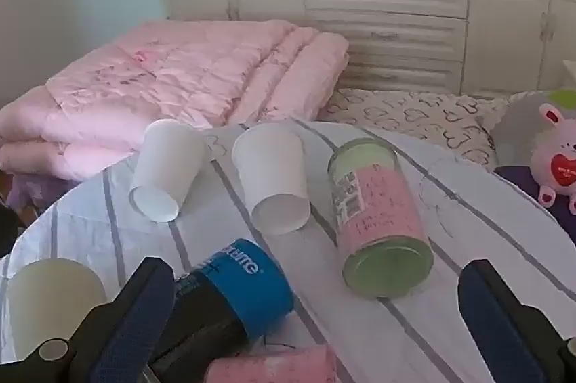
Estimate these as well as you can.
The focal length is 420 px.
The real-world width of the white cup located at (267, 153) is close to 2.2 inches.
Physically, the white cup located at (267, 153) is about 4.1 inches in length.
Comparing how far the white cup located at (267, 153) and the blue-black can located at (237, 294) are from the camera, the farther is the white cup.
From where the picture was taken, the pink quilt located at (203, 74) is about 45.8 inches away.
